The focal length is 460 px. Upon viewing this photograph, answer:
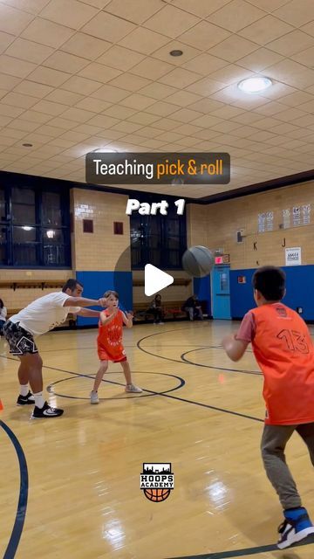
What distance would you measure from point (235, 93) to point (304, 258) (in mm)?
8303

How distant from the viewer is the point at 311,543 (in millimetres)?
2328

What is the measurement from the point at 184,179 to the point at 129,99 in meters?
6.08

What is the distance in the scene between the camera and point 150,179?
14930mm

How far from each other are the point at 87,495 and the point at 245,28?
6138 mm

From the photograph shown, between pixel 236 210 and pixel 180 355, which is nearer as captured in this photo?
pixel 180 355

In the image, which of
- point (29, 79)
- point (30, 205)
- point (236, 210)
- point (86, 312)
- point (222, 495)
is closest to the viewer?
point (222, 495)

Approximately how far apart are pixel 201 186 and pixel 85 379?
413 inches

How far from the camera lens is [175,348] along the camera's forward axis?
10.1 m

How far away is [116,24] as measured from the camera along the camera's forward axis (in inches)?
242

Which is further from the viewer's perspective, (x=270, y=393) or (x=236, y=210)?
(x=236, y=210)

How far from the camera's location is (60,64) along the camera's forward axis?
723cm

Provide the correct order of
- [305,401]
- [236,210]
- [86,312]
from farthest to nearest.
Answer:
[236,210] > [86,312] > [305,401]

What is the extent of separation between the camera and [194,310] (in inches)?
728

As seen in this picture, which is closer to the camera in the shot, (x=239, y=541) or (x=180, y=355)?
(x=239, y=541)

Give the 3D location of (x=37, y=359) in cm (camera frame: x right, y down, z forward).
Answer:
(-129, 86, 500)

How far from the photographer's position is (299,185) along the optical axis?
51.4ft

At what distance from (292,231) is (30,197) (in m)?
8.89

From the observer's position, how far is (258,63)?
293 inches

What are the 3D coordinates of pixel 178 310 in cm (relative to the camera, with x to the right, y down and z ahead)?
(84, 122, 1828)

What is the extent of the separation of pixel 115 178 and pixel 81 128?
4.83 m

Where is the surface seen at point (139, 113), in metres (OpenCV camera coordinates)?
(-0.35, -3.35, 9.39)

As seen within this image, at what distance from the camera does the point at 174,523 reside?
101 inches
